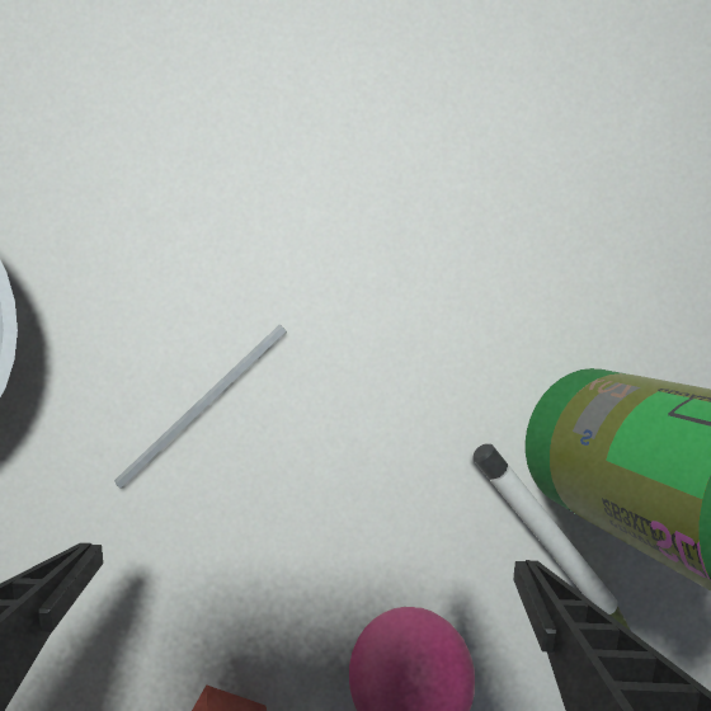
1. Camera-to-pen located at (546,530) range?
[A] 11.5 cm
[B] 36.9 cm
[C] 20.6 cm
[C] 20.6 cm
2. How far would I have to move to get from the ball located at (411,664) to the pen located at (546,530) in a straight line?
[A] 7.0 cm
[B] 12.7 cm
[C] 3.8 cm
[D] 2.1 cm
[A] 7.0 cm
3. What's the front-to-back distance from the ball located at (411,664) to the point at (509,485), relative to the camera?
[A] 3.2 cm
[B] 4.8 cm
[A] 3.2 cm
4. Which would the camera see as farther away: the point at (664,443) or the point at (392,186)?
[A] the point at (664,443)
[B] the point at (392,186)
[B] the point at (392,186)
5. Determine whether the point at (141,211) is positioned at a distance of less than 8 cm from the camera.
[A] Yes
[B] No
[B] No
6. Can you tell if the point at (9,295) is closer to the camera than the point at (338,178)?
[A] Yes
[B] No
[A] Yes
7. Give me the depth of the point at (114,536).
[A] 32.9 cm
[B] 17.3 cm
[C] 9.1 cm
[B] 17.3 cm
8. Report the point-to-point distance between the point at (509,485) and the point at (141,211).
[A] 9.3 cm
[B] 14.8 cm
[B] 14.8 cm
